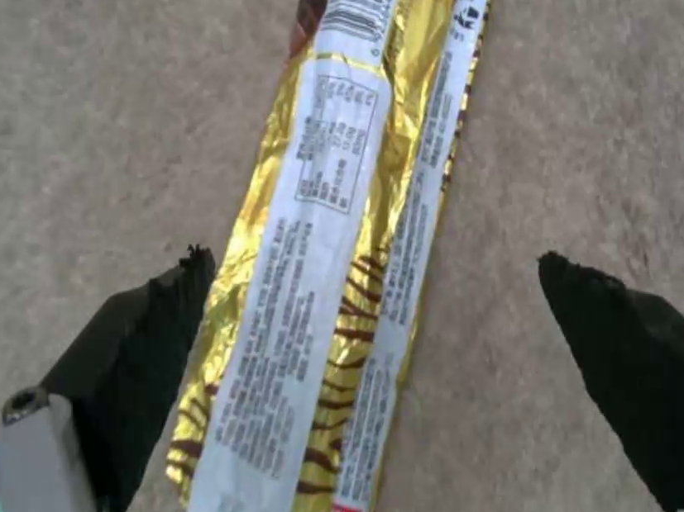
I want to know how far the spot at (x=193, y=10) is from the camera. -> 17 centimeters
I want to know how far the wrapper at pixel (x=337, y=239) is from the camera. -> 15 centimeters
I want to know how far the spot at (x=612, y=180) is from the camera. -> 17 centimeters
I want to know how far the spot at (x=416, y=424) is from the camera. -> 16 centimeters
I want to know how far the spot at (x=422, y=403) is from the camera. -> 16 centimeters
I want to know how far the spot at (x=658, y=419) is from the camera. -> 8 centimeters
